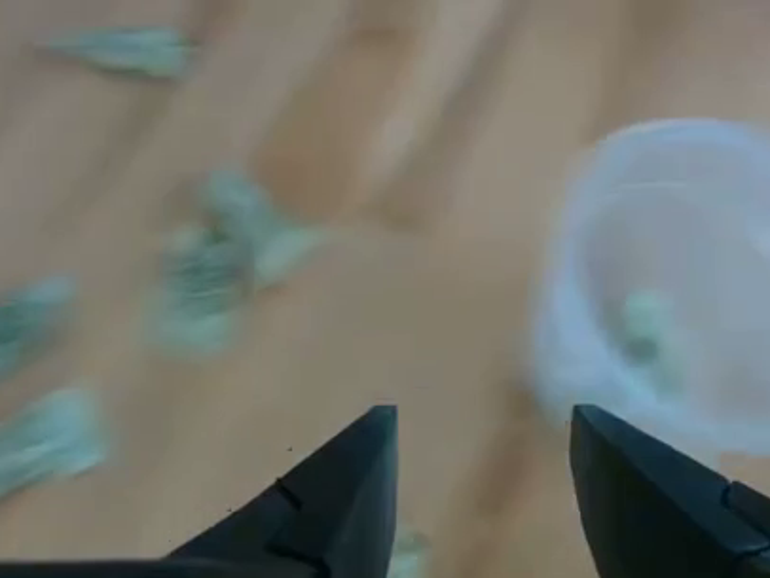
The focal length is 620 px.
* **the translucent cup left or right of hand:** right
